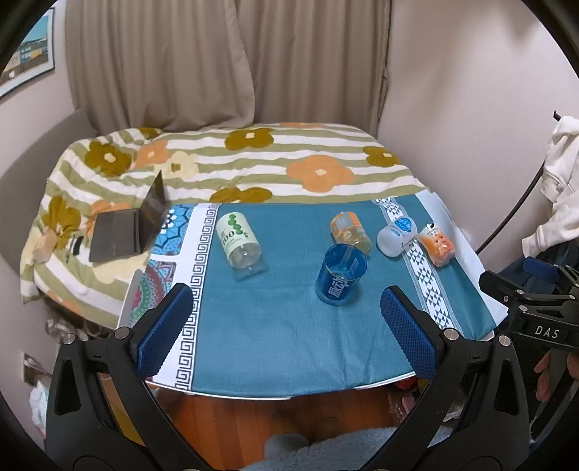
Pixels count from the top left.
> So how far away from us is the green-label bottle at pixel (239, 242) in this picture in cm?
35.5 centimetres.
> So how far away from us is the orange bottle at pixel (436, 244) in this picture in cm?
37.9 centimetres.
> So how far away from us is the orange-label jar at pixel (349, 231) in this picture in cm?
38.7 centimetres.
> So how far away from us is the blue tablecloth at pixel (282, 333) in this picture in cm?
30.9 centimetres.
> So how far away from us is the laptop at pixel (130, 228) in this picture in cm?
69.7 centimetres.
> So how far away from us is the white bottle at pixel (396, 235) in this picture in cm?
38.0 centimetres.
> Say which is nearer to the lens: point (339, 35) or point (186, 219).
Point (186, 219).
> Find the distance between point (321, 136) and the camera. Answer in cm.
117.4 centimetres.
